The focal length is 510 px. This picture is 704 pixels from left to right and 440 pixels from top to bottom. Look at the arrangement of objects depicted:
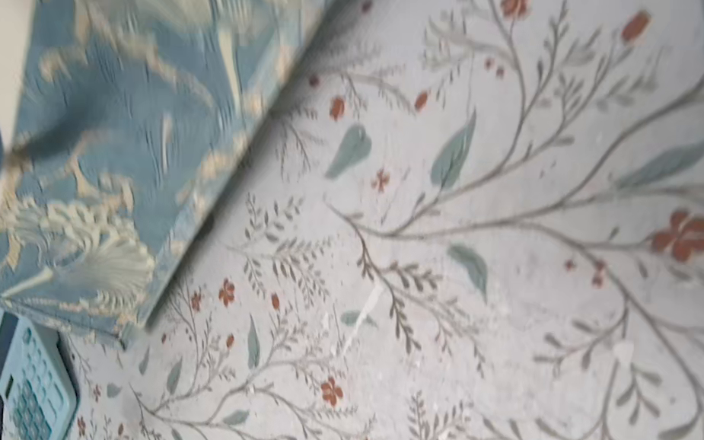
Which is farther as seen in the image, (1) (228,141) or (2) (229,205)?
(2) (229,205)

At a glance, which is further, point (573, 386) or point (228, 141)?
point (228, 141)

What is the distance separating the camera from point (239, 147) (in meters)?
0.277

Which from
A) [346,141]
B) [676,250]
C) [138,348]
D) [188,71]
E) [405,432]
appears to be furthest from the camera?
[138,348]

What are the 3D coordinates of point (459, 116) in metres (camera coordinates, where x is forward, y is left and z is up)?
(0.229, -0.045, 0.039)

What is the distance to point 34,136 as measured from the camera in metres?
0.242

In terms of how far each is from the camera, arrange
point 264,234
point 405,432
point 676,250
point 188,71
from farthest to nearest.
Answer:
point 264,234, point 188,71, point 405,432, point 676,250

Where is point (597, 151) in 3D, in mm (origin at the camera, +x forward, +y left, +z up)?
(189, -86, 21)

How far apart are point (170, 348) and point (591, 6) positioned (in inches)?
12.38

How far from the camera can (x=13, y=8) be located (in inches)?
8.07

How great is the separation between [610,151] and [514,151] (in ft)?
0.114

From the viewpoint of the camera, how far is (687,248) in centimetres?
16.6

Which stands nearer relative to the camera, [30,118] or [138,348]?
[30,118]

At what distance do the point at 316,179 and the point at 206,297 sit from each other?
0.388 feet

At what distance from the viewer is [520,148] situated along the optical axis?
20.8cm

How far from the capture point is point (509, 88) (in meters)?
0.215

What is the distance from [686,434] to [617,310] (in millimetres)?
41

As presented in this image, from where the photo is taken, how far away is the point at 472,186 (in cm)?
22.0

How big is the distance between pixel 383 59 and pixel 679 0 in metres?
0.121

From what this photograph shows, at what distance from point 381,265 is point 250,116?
0.318ft

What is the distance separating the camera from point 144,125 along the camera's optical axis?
259 mm

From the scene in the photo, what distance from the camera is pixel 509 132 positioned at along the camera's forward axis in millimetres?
212

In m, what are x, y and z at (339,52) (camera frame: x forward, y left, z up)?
(0.282, 0.008, 0.079)
